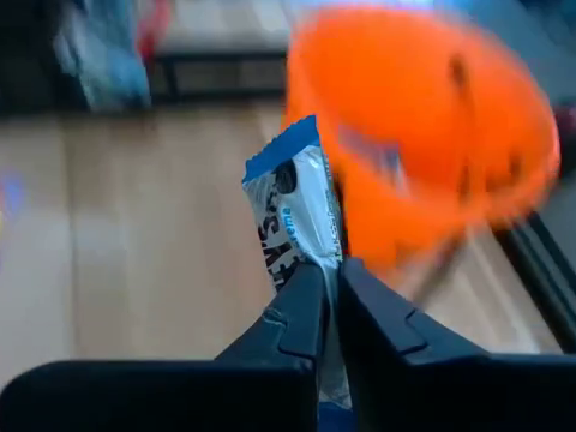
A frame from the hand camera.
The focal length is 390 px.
Give me the range from the camera to point (505, 93). 27.8 centimetres.
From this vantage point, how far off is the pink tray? Not visible.
How far back from the lens is point (445, 84)? 30.9 centimetres.
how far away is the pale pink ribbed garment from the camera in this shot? Not in view.
what's the real distance the blue-and-white packet at (303, 221) to point (163, 215) 22.0 centimetres.
